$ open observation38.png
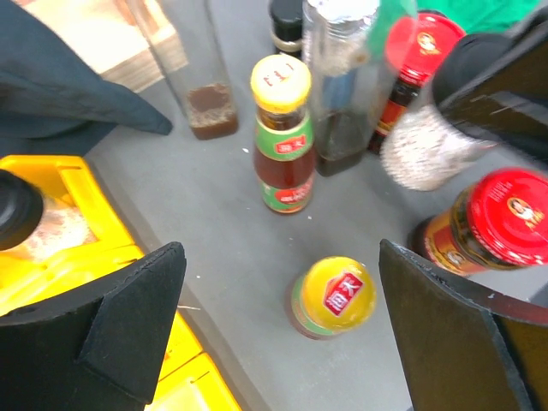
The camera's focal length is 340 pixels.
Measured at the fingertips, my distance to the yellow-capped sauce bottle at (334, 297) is 1.2 inches.
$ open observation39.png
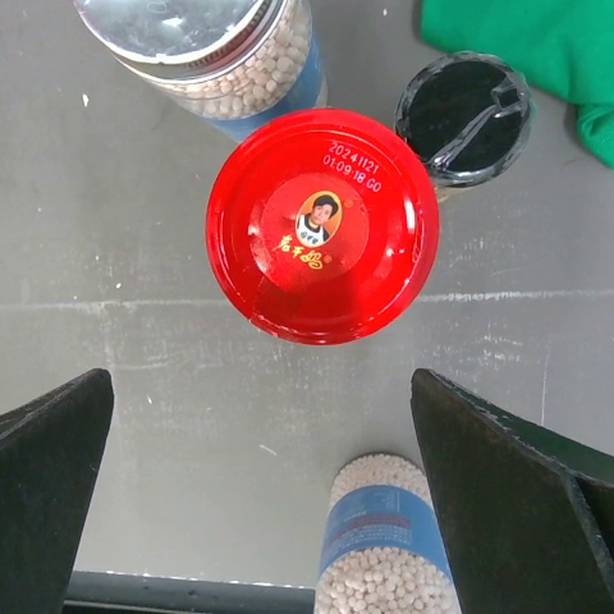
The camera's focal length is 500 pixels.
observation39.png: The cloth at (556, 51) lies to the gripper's right.
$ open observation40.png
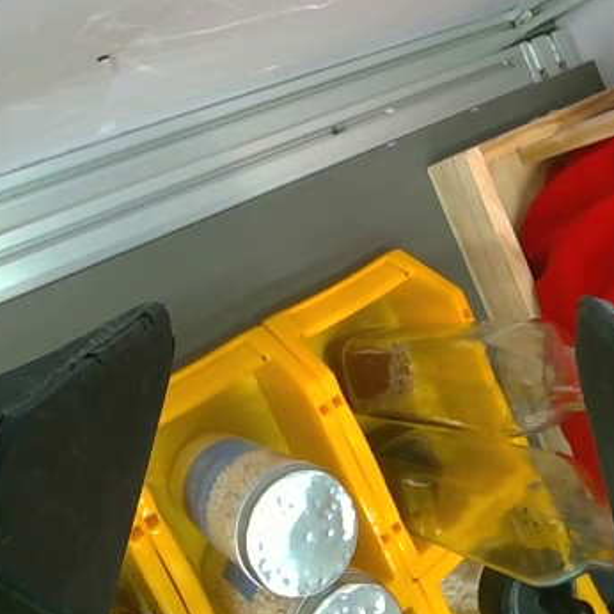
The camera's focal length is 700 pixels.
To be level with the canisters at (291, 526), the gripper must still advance 0.7 inches.
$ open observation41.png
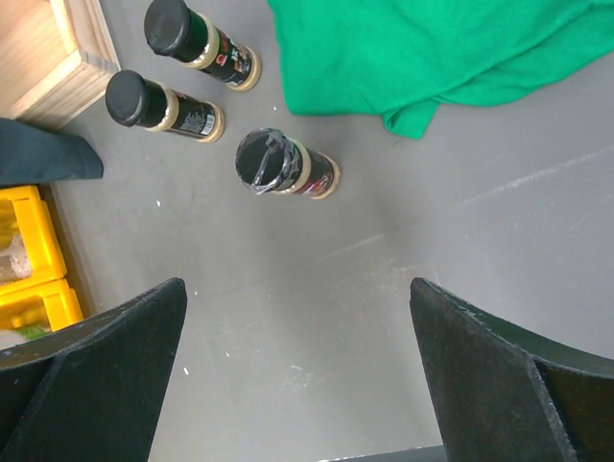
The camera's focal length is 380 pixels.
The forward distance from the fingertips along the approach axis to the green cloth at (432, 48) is 8.0 inches.
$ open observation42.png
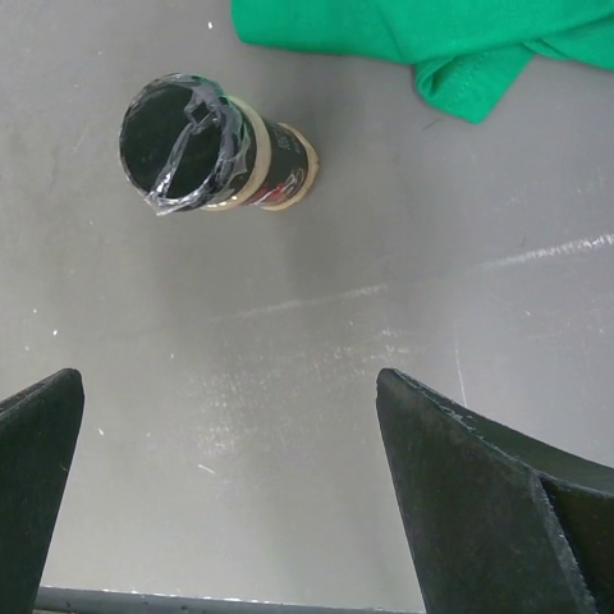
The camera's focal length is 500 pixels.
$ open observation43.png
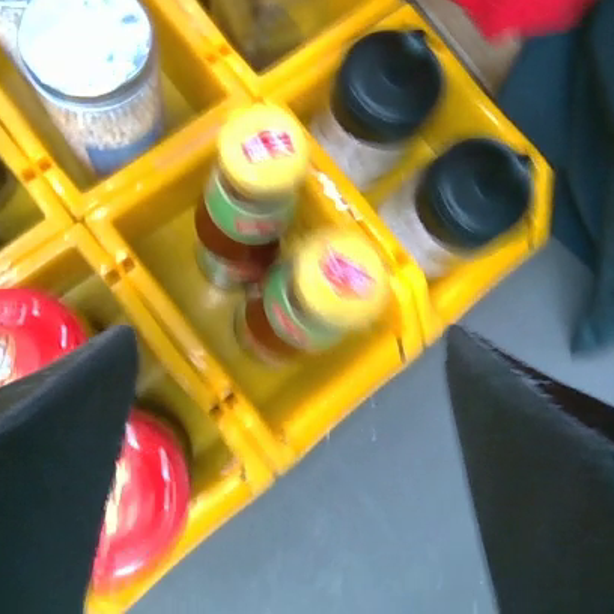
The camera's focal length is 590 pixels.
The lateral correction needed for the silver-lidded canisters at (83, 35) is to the left.
